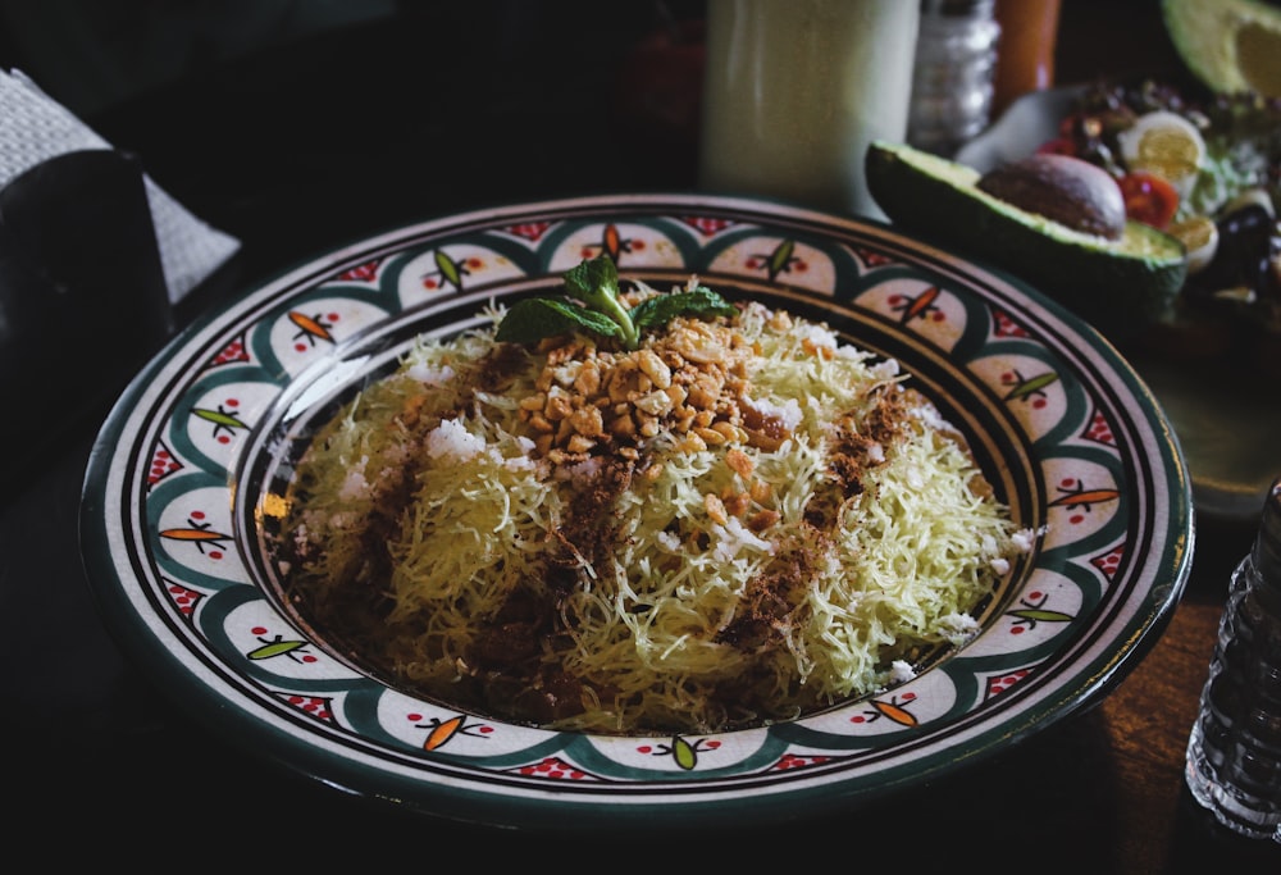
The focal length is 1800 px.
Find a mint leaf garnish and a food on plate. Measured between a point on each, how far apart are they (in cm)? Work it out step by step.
Mint leaf garnish: pixel (602, 309), depth ≈ 48.8 cm
Food on plate: pixel (641, 518), depth ≈ 45.4 cm
Gap across the image ≈ 5.6 cm
Depth gap = 48.8 − 45.4 = 3.4 cm
Total distance = √(gap across the image² + depth gap²) = √(5.6² + 3.4²) = 6.6 cm
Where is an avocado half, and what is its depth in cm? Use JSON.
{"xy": [1031, 240], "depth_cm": 55.3}
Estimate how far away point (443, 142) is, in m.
0.702
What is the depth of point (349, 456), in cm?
49.0
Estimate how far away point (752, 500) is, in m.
0.459
